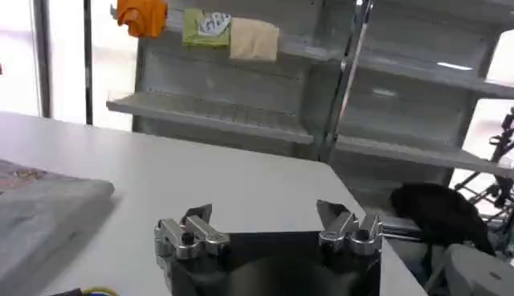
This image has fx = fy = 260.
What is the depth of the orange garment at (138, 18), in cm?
99.7
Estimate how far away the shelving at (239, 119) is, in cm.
119.3
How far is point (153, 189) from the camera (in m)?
0.39
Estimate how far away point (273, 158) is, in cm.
61.8
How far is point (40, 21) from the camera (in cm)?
155.4
